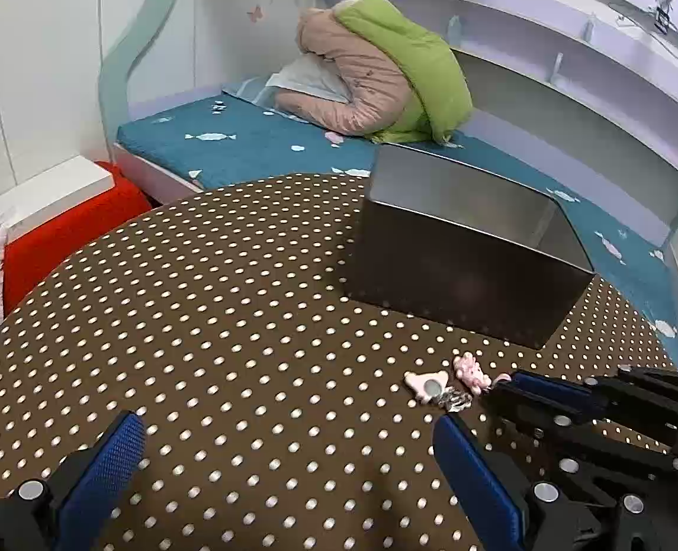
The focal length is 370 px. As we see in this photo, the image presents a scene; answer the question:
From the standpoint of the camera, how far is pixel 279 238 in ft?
0.843

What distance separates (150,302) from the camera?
0.195 metres

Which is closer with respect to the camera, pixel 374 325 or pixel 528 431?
pixel 528 431

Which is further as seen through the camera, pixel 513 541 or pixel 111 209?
pixel 111 209

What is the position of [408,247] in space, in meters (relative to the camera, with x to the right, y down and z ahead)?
(0.037, -0.015, 0.191)

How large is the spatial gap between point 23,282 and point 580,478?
1.170 meters

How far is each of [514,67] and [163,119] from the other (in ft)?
4.619

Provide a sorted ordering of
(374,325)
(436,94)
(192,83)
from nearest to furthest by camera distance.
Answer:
1. (374,325)
2. (436,94)
3. (192,83)

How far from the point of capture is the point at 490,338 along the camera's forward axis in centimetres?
21.8

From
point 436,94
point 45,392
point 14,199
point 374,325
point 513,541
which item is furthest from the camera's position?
point 436,94

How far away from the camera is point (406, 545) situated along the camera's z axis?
0.120m

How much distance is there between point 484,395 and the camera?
184mm

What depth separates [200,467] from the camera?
0.431 feet

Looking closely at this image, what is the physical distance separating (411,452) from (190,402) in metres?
0.108

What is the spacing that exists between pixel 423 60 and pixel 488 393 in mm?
1232

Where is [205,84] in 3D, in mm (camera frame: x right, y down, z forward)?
(-534, -837, 1331)

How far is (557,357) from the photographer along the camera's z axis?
0.215 meters

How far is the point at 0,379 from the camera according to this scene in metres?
0.133

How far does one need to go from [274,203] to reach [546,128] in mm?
1482

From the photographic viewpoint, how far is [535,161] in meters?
1.377

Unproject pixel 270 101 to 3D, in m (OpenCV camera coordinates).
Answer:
(-0.251, -0.708, 1.332)

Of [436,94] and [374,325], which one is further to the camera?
[436,94]

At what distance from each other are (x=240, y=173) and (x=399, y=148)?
754 millimetres
